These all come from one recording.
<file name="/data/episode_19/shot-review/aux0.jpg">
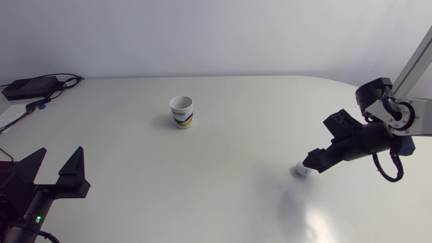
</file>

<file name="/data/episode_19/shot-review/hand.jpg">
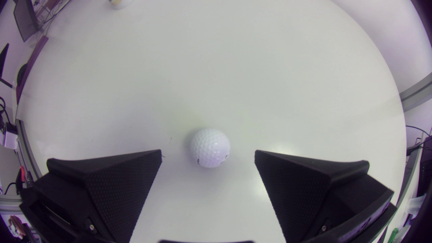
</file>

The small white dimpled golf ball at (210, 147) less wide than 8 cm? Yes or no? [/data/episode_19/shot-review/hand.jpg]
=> Yes
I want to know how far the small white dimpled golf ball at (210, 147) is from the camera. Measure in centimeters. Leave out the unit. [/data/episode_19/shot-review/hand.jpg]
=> 15.0
